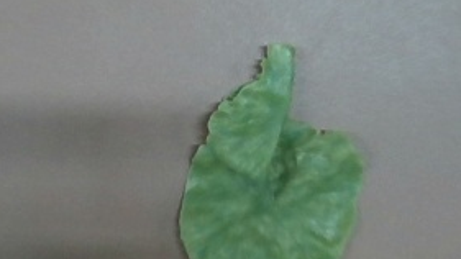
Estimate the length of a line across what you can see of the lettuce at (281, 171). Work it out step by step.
Actual size ≈ 10.4 cm
Endpoints: (194, 154), (359, 187)
Apparent size = √((359 − 194)² + (187 − 154)²) = 168 px
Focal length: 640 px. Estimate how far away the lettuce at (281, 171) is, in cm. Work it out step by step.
Depth = focal length × actual size ÷ apparent size = 640 × 10.4 ÷ 168 = 39.6 cm
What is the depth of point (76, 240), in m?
0.40
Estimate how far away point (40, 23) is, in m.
0.38
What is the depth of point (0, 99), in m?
0.39
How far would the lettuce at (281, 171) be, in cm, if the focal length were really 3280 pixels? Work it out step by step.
Depth = focal length × actual size ÷ apparent size = 3280 × 10.4 ÷ 168 = 203.0 cm
